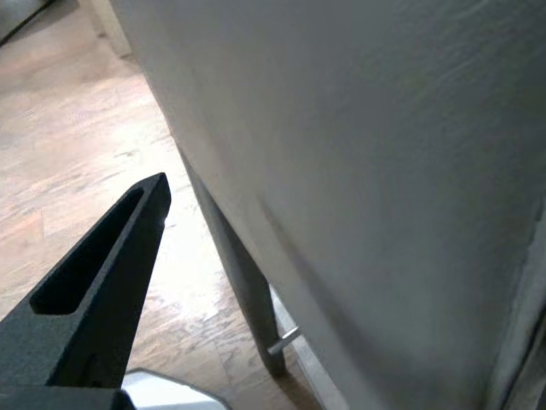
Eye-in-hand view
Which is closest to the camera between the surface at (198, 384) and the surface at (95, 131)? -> surface at (198, 384)
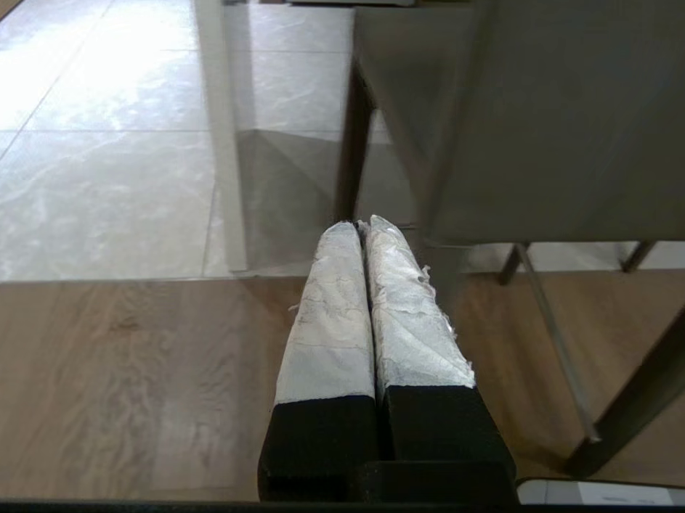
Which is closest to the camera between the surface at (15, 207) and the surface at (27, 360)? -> surface at (27, 360)
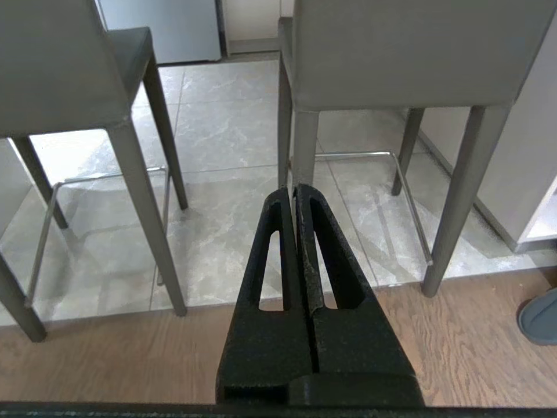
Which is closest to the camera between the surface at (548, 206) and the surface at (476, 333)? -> surface at (476, 333)
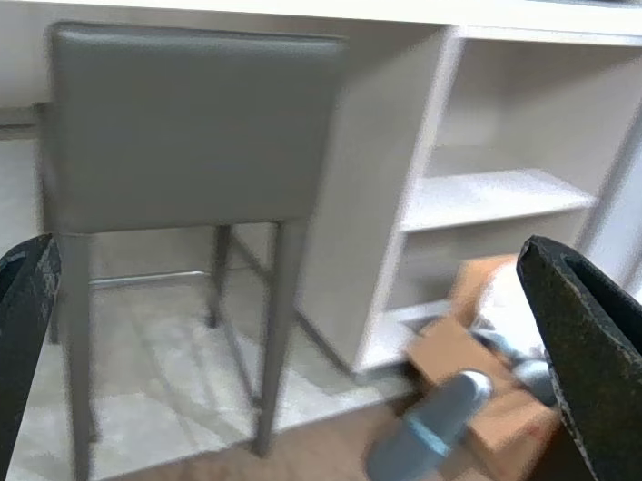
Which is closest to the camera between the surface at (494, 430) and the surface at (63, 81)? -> surface at (63, 81)
